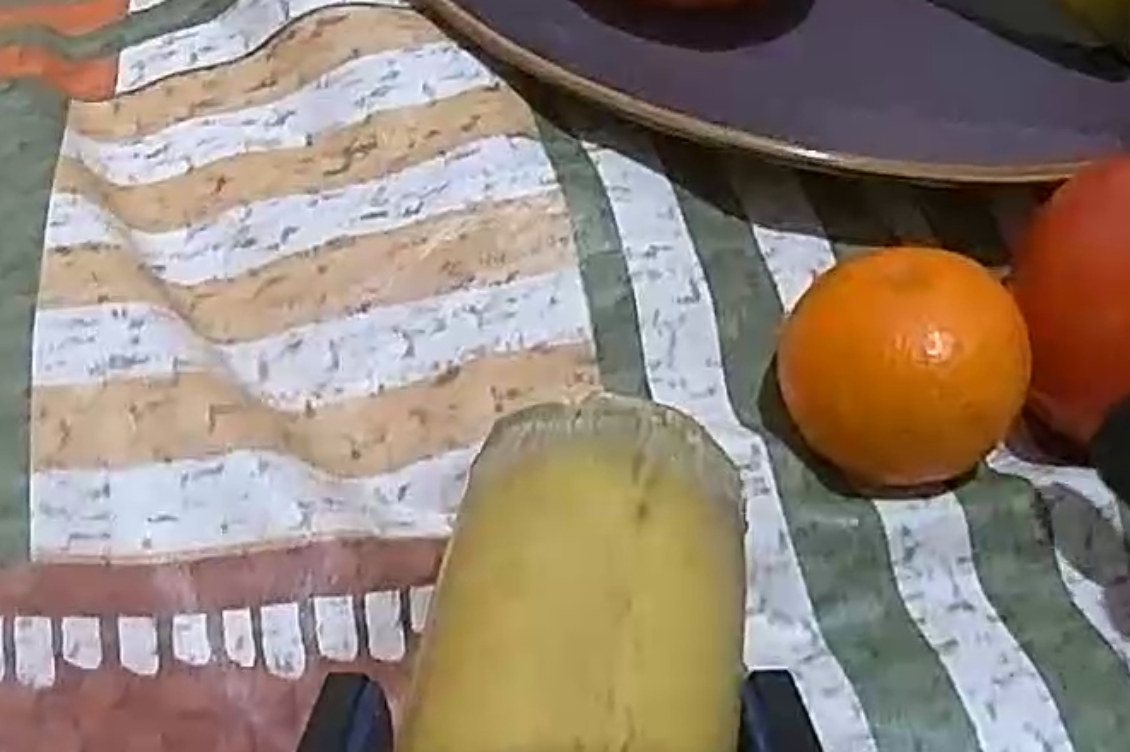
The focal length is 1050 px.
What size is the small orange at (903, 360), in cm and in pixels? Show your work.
True span: about 3.2 cm
Opposite edges: (903, 246), (903, 487)
Span in the image = 487 - 246 = 241 px
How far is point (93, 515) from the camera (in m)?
0.119
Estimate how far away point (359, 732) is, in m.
0.099
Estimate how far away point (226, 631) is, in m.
0.116
